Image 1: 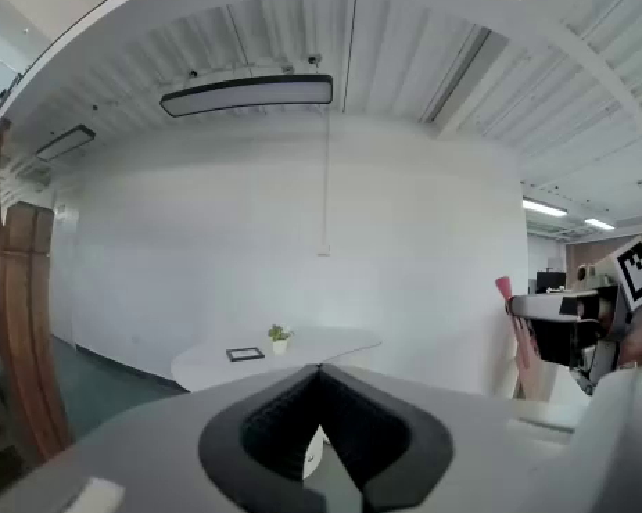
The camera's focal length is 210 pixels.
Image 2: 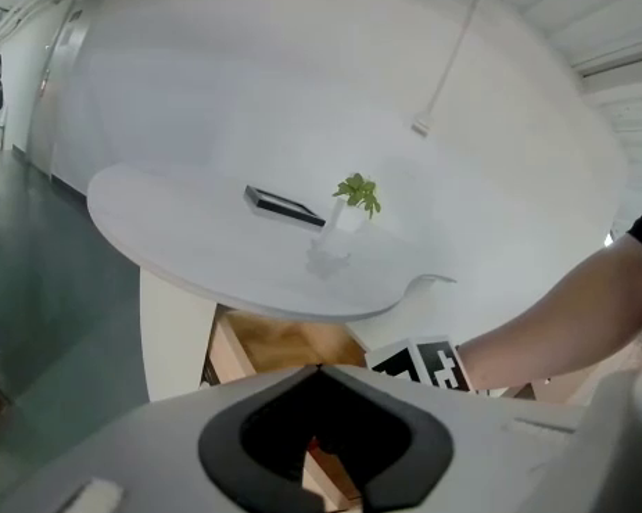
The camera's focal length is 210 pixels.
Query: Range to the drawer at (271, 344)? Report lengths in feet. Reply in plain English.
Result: Approximately 1.3 ft.
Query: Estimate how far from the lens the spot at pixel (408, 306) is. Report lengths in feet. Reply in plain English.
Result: Around 4.0 ft.
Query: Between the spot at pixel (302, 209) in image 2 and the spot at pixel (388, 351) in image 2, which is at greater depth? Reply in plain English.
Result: The spot at pixel (302, 209) in image 2 sits farther back.
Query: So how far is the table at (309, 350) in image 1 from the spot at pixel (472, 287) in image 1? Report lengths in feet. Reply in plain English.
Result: Close to 4.8 ft.
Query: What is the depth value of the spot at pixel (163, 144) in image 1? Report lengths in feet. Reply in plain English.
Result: Somewhere near 5.7 ft.
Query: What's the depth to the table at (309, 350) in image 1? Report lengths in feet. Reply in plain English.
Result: Somewhere near 3.3 ft.
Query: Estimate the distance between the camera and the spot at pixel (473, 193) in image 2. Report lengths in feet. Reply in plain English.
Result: Maybe 3.3 ft.
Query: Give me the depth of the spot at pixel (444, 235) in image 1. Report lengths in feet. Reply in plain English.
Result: Approximately 5.3 ft.
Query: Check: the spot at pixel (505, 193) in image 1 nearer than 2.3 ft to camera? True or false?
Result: false
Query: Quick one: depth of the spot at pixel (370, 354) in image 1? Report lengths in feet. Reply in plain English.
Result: About 4.9 ft from the camera.
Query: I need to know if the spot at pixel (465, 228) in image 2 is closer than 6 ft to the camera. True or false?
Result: true
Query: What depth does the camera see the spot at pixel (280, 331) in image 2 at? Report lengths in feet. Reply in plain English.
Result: It's 1.4 ft away.
